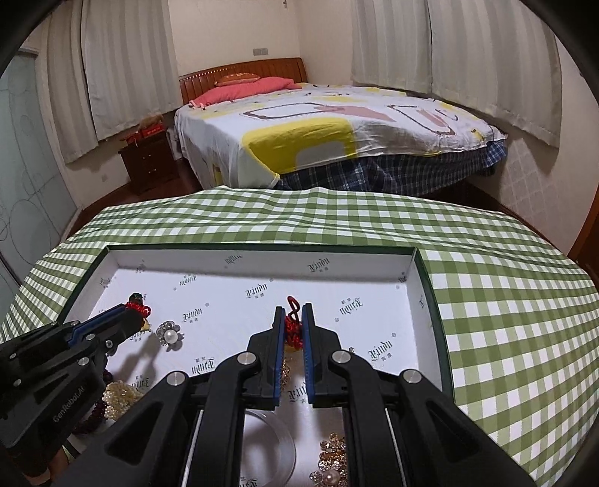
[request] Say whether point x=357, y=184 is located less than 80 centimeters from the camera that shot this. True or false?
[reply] true
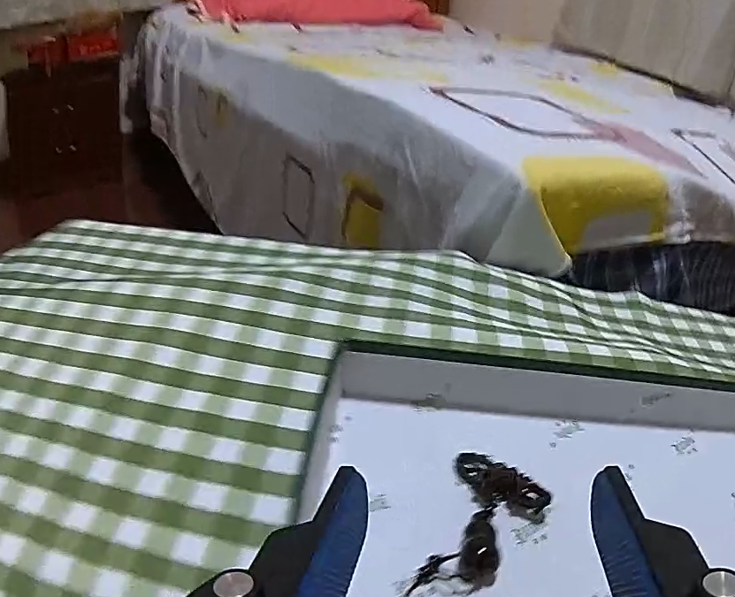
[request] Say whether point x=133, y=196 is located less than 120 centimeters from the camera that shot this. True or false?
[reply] false
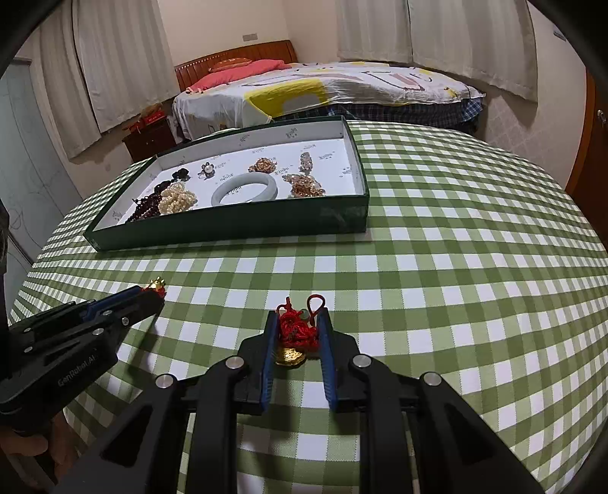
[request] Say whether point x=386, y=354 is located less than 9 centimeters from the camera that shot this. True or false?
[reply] false
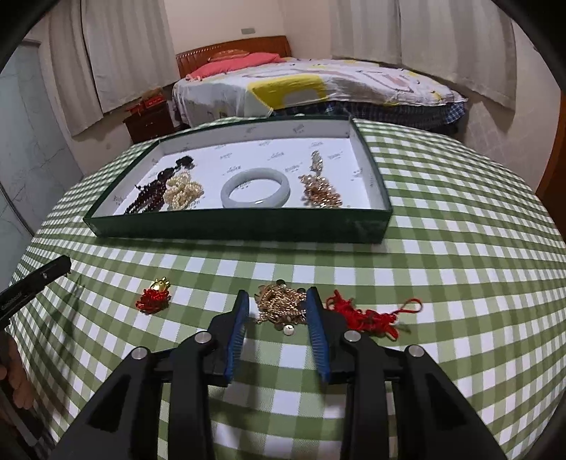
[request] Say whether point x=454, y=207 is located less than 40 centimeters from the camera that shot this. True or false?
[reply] true
